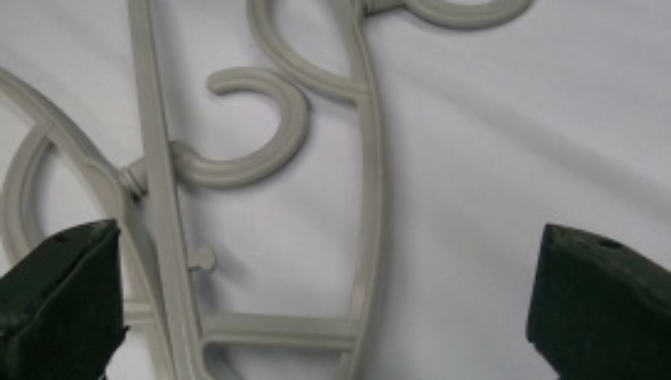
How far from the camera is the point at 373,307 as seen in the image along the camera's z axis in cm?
18.1

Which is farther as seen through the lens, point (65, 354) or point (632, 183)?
point (632, 183)

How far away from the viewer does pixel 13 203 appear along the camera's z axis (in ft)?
0.681

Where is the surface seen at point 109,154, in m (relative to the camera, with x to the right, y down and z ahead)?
(-0.100, -0.016, 0.228)

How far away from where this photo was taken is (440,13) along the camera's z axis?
25.1 centimetres

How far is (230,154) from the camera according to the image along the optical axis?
222mm

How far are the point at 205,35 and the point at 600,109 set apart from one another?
17.7 centimetres

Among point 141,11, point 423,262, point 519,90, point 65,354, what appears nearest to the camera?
point 65,354

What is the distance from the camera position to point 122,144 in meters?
0.230

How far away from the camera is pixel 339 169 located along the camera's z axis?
8.41 inches

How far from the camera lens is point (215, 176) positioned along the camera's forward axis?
0.681ft

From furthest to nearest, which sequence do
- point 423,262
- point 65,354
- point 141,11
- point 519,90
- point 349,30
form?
1. point 141,11
2. point 349,30
3. point 519,90
4. point 423,262
5. point 65,354

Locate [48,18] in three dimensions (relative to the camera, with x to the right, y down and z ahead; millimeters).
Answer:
(-161, -97, 286)

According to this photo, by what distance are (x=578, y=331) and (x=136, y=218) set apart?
164 mm

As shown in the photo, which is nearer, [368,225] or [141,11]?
[368,225]

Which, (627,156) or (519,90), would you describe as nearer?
(627,156)

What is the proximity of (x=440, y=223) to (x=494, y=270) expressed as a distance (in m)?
0.024

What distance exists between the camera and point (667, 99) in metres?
0.219

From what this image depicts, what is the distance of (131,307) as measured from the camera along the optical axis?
0.179m

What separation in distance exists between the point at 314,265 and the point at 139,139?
0.334 ft

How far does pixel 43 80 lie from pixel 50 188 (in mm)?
73

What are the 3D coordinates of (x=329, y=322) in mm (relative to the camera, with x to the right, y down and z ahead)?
(-2, 44, 178)

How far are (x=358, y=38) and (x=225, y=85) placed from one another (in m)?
0.063
